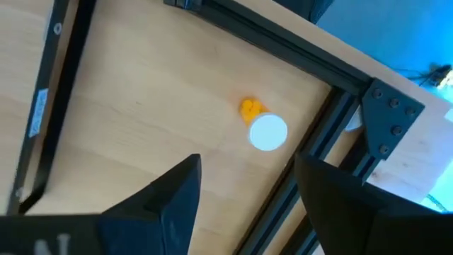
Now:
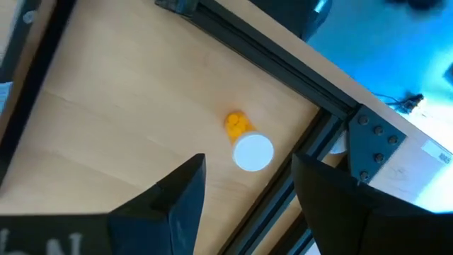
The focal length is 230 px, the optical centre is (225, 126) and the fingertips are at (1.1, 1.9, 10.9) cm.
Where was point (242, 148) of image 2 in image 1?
[257, 130]
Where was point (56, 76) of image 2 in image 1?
[84, 80]
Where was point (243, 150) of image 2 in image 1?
[258, 131]
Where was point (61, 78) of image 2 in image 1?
[88, 82]
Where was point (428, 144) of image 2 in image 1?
[450, 111]
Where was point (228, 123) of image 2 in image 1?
[243, 109]
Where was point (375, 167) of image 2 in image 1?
[394, 140]
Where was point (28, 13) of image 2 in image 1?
[57, 25]
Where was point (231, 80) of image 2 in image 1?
[242, 67]
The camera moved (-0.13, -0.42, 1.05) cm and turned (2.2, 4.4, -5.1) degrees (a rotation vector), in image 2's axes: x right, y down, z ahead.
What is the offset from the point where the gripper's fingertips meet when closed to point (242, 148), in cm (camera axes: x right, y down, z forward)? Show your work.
Match in image 1: (257, 130)
Lens distortion: small
Corrected for the turn = (257, 130) rotated by (-2.2, -4.4, 5.1) degrees = (238, 141)
Shift in y = 141 - 148 = -7 px, too small to triangulate
Estimated depth ≈ 14.4 cm
Right of the camera = (x - centre x) · depth / focal length = (242 - 225) · 14.4 / 230 = 1.1 cm
Down from the camera = (y - centre y) · depth / focal length = (148 - 126) · 14.4 / 230 = 1.4 cm
From the fingertips = (right, down, depth) - fingertips = (1.1, 1.4, 14.4) - (1.1, 1.9, 10.9) = (0.0, -0.5, 3.5) cm
Between the fingers? no
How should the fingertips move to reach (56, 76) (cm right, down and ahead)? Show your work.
Match in image 1: (84, 80)
Lens distortion: small
Corrected for the turn = (84, 80) rotated by (-2.2, -4.4, 5.1) degrees = (64, 73)
Shift in x = 64 - 56 = 8 px, too small to triangulate
Estimated depth ≈ 16.9 cm
Right of the camera ≈ -12.6 cm
Down from the camera ≈ -3.8 cm
From the fingertips = (right, down, depth) - fingertips = (-12.6, -3.8, 16.9) - (1.1, 1.9, 10.9) = (-13.7, -5.7, 6.0) cm
Between the fingers? no
